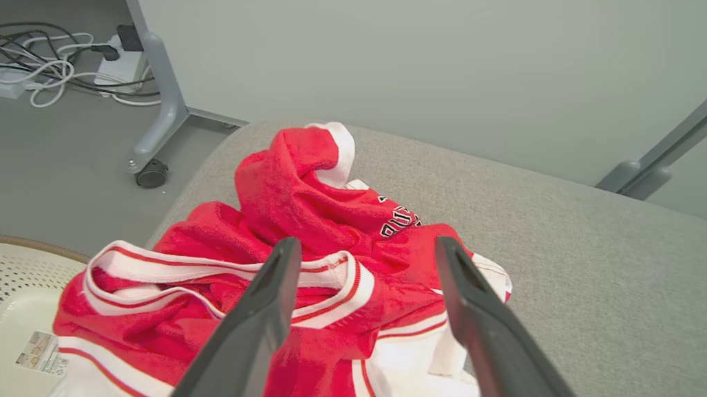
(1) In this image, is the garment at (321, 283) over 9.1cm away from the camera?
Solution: yes
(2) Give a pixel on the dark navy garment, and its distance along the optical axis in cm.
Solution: no dark navy garment in this image
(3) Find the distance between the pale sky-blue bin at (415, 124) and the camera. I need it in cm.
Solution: not visible
